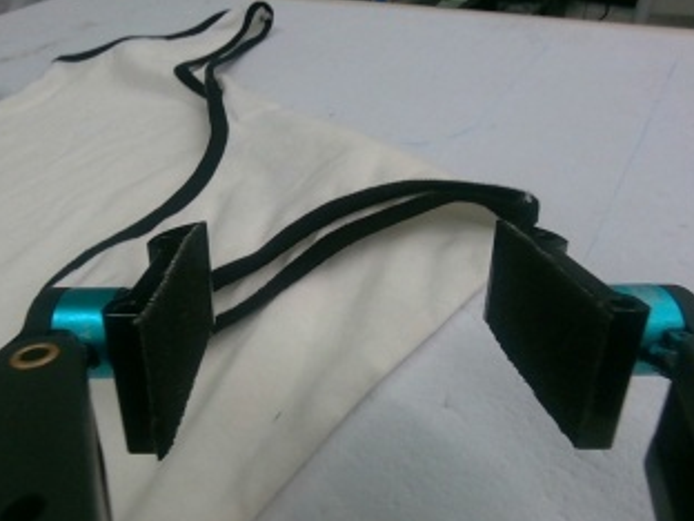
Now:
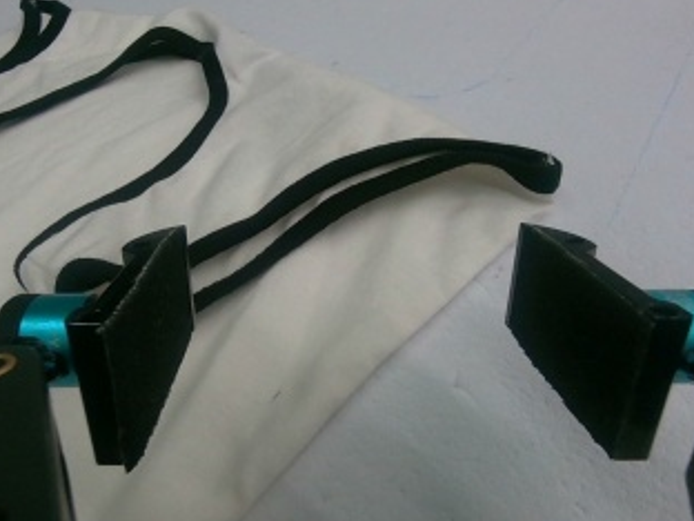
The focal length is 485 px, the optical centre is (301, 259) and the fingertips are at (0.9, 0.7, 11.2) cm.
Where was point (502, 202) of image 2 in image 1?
[486, 238]
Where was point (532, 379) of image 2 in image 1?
[516, 398]
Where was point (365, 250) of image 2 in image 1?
[360, 283]
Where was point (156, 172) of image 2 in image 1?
[166, 208]
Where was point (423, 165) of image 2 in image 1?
[411, 205]
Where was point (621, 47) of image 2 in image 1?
[595, 96]
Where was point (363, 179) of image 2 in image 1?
[358, 217]
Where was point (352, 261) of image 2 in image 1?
[348, 293]
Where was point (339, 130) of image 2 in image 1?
[334, 174]
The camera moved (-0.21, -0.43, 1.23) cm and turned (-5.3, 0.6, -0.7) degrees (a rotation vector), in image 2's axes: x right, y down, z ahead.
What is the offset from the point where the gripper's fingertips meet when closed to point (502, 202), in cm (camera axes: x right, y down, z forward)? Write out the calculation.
In image 1: (486, 238)
Lens distortion: small
With the camera's turn undone = (486, 238) rotated by (5.3, -0.6, 0.7) degrees = (482, 195)
Disparity in x = 482 - 502 = -20 px
Pixels from centre = 482 - 301 = 181 px
Depth = (focal length * move right - pixels from centre * move ahead) / disparity = (485 * (-0.21) - 181 * 1.23) / (-20) = (-101.85 - 222.63) / (-20) = -324.48 / (-20) = 16.2 cm
Right of the camera = (x - centre x) * depth / focal length = (502 - 301) * 16.2 / 485 = 6.7 cm
Down from the camera = (y - centre y) * depth / focal length = (202 - 259) * 16.2 / 485 = -1.9 cm
Offset = (right, down, depth) - fingertips = (6.7, -1.9, 16.2) - (0.9, 0.7, 11.2) = (5.8, -2.6, 5.0) cm
Would closing now pinch that exact spot? no
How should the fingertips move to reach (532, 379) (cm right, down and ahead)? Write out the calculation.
In image 1: (516, 398)
Lens distortion: small
With the camera's turn undone = (516, 398) rotated by (5.3, -0.6, 0.7) degrees = (504, 353)
Disparity in x = 504 - 532 = -28 px
Pixels from centre = 504 - 301 = 203 px
Depth = (focal length * move right - pixels from centre * move ahead) / disparity = (485 * (-0.21) - 203 * 1.23) / (-28) = (-101.85 - 249.69) / (-28) = -351.54 / (-28) = 12.6 cm
Right of the camera = (x - centre x) * depth / focal length = (532 - 301) * 12.6 / 485 = 6.0 cm
Down from the camera = (y - centre y) * depth / focal length = (379 - 259) * 12.6 / 485 = 3.1 cm
Offset = (right, down, depth) - fingertips = (6.0, 3.1, 12.6) - (0.9, 0.7, 11.2) = (5.1, 2.4, 1.4) cm
Would closing now pinch that exact spot? no
